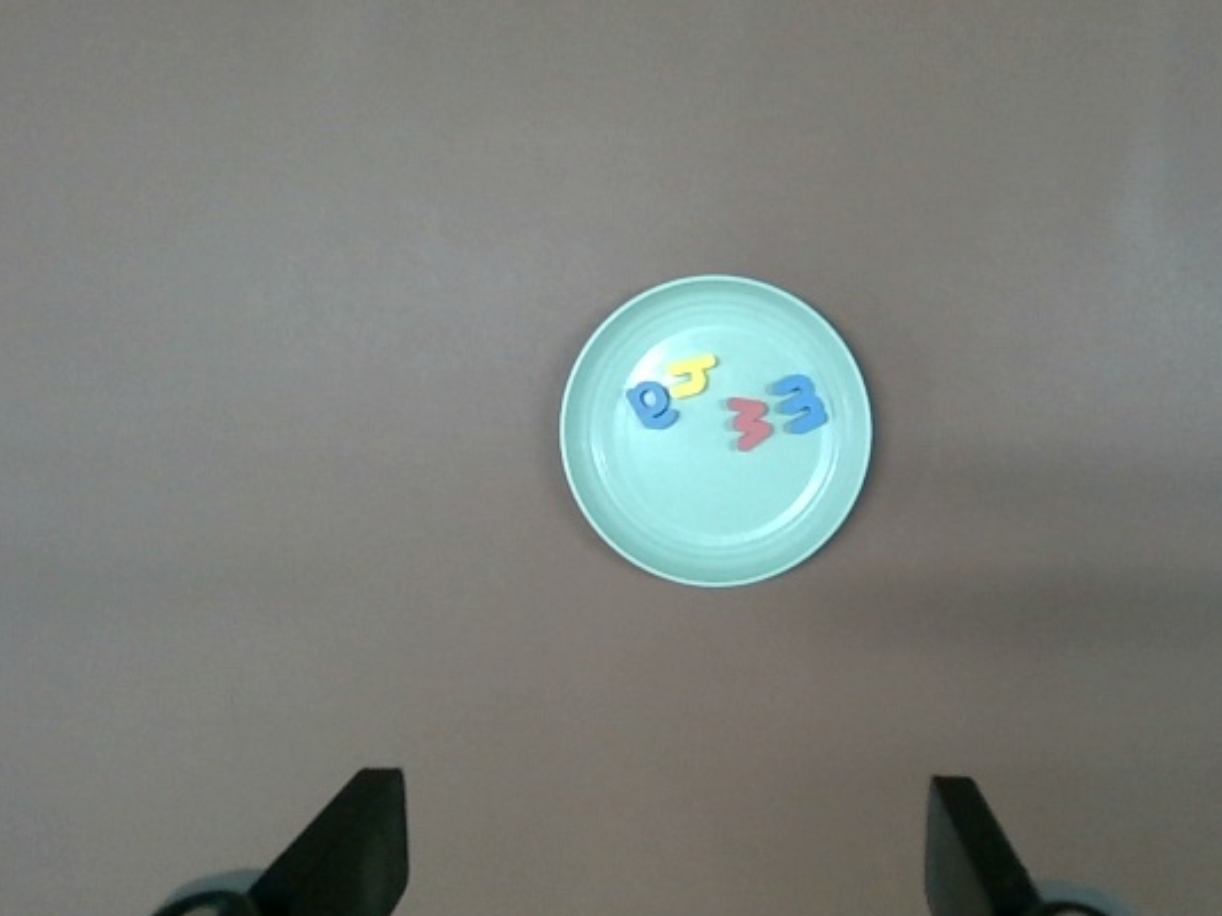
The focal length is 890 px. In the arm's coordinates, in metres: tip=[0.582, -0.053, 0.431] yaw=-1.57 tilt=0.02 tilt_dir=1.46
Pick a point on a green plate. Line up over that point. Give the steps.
Green plate: pixel (709, 499)
Where the gripper would land: (723, 523)
Gap right in the image ≈ -0.009 m
Gap up in the image ≈ 0.016 m
Image right, in the arm's axes = (cos(yaw), sin(yaw)) = (cos(-1.57), sin(-1.57)) = (0.001, -1.000)
Image up, in the arm's axes = (-sin(yaw), cos(yaw)) = (1.000, 0.001)
Move = gap right * image right + gap up * image up = -0.009 * (0.001, -1.000) + 0.016 * (1.000, 0.001) = (0.016, 0.009) m
New position = tip + move = (0.582, -0.053) + (0.016, 0.009) = (0.598, -0.044) m
Distance to move = sqrt(0.016^2 + 0.009^2) = 0.018 m
Lined up before the move (within 0.02 m)? 0.018 < 0.02, so yes
